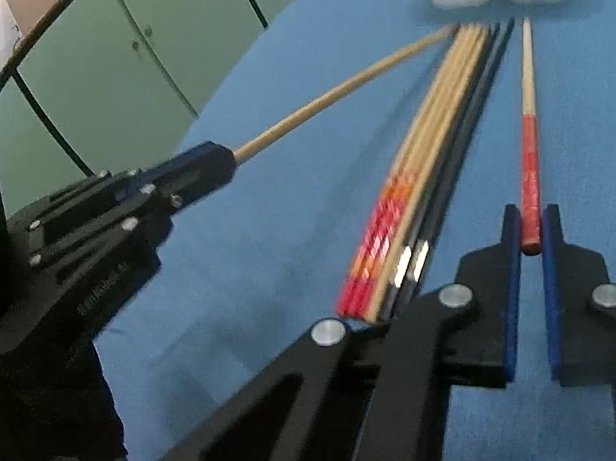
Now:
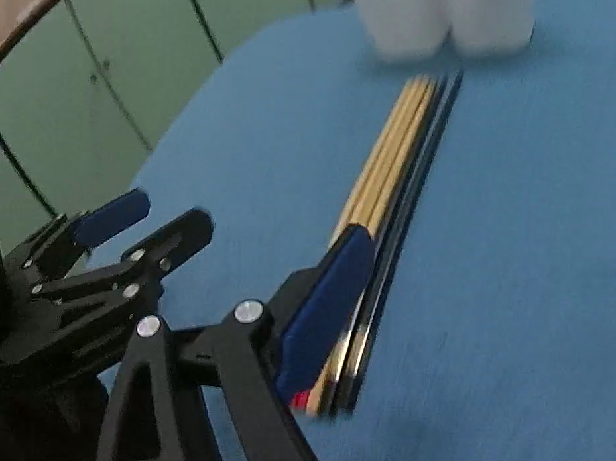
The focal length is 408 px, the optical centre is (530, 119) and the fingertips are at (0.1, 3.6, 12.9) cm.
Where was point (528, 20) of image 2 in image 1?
out of view
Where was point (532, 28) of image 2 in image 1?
out of view
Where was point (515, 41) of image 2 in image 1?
out of view
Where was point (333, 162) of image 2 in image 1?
[394, 99]
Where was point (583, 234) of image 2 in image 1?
out of view
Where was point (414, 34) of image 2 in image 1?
out of view
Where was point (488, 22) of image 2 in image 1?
out of view
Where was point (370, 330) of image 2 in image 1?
[430, 246]
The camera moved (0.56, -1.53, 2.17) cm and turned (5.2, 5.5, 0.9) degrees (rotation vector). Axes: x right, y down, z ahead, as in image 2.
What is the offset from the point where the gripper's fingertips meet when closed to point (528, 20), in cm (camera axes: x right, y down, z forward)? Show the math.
Match in image 1: out of view, so can't triangulate
Estimated depth ≈ 32.1 cm
Right of the camera = (x - centre x) · depth / focal length = (528 - 530) · 32.1 / 408 = -0.2 cm
Down from the camera = (y - centre y) · depth / focal length = (20 - 119) · 32.1 / 408 = -7.8 cm
Offset = (right, down, depth) - fingertips = (-0.2, -7.8, 32.1) - (0.1, 3.6, 12.9) = (-0.3, -11.4, 19.2) cm
Would the fingertips close on that exact spot? no
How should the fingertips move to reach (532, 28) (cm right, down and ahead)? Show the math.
Match in image 1: out of view, so can't triangulate
Estimated depth ≈ 32.9 cm
Right of the camera ≈ 0.1 cm
Down from the camera ≈ -7.5 cm
Offset = (right, down, depth) - fingertips = (0.1, -7.5, 32.9) - (0.1, 3.6, 12.9) = (0.0, -11.1, 20.0) cm
Would the fingertips close on that exact spot? no
